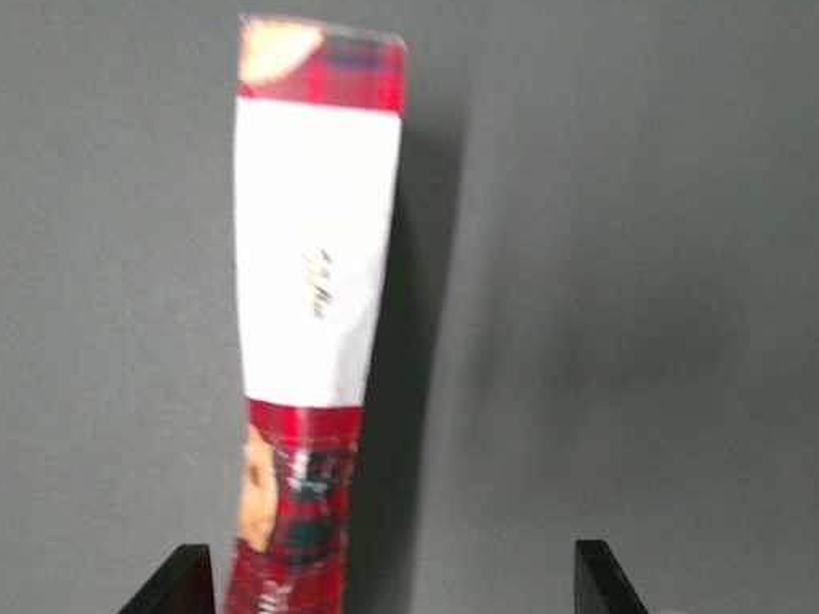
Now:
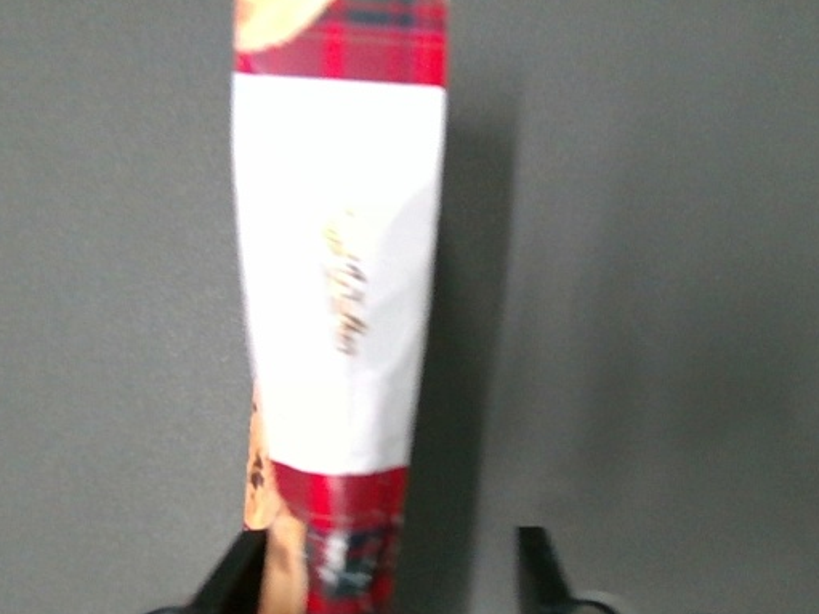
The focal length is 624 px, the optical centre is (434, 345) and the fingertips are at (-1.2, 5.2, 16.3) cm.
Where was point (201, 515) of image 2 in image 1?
[207, 465]
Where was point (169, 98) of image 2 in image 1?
[182, 104]
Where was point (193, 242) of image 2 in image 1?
[202, 228]
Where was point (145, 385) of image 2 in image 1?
[158, 352]
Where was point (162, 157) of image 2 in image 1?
[175, 154]
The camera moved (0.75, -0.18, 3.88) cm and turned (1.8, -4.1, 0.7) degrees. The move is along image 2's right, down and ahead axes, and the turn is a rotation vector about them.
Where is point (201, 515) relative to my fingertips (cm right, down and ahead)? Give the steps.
Match in image 1: (207, 465)
Lens distortion: small
Without the rotation = (207, 465) rotated by (-1.8, 4.1, -0.7) degrees = (257, 485)
Parallax in x = 257 - 201 = 56 px
Pixels from centre = 257 - 434 = -177 px
Depth = (focal length * move right - pixels from centre * move ahead) / parallax = (624 * 0.75 - (-177) * 3.88) / 56 = (468 - (-686.76)) / 56 = 1154.76 / 56 = 20.6 cm
Right of the camera = (x - centre x) * depth / focal length = (201 - 434) * 20.6 / 624 = -7.7 cm
Down from the camera = (y - centre y) * depth / focal length = (515 - 345) * 20.6 / 624 = 5.6 cm
Offset = (right, down, depth) - fingertips = (-7.7, 5.6, 20.6) - (-1.2, 5.2, 16.3) = (-6.5, 0.4, 4.3) cm
Between the fingers? no
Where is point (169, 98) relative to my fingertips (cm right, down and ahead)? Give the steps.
Match in image 1: (182, 104)
Lens distortion: small
Without the rotation = (182, 104) rotated by (-1.8, 4.1, -0.7) degrees = (232, 135)
Parallax in x = 232 - 169 = 63 px
Pixels from centre = 232 - 434 = -202 px
Depth = (focal length * move right - pixels from centre * move ahead) / parallax = (624 * 0.75 - (-202) * 3.88) / 63 = (468 - (-783.76)) / 63 = 1251.76 / 63 = 19.9 cm
Right of the camera = (x - centre x) * depth / focal length = (169 - 434) * 19.9 / 624 = -8.5 cm
Down from the camera = (y - centre y) * depth / focal length = (98 - 345) * 19.9 / 624 = -7.9 cm
Offset = (right, down, depth) - fingertips = (-8.5, -7.9, 19.9) - (-1.2, 5.2, 16.3) = (-7.3, -13.1, 3.6) cm
Between the fingers? no
